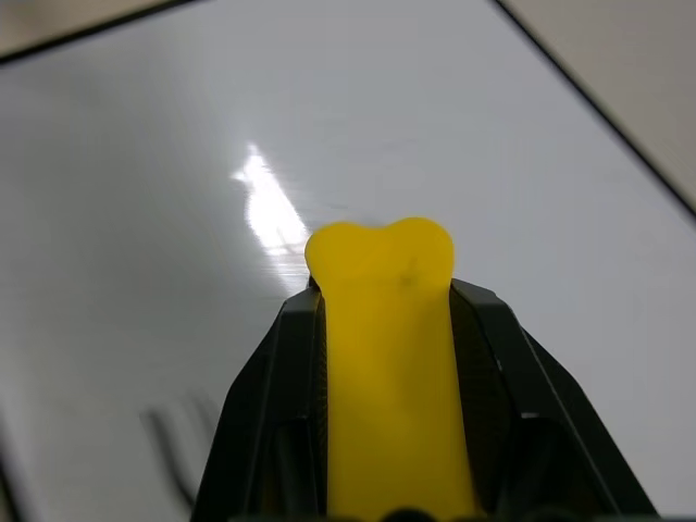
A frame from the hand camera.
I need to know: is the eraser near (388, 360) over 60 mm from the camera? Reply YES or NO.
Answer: YES.
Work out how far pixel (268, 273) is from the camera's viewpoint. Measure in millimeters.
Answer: Roughly 118 mm.
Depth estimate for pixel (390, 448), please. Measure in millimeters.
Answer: Roughly 77 mm.
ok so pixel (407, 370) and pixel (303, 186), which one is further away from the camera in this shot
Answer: Pixel (303, 186).
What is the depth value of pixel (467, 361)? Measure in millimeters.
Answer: Roughly 79 mm.
